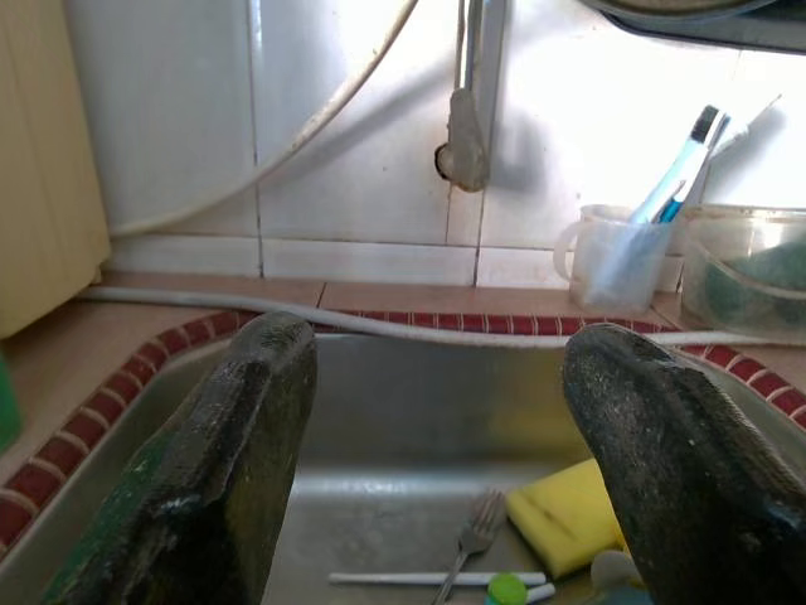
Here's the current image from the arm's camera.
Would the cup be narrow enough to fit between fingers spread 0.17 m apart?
yes
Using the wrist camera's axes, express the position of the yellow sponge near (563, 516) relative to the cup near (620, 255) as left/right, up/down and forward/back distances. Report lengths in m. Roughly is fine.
left by 0.05, down by 0.20, back by 0.01
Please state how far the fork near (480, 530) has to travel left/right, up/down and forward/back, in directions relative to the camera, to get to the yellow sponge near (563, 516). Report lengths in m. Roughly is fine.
right by 0.06, up by 0.02, back by 0.02
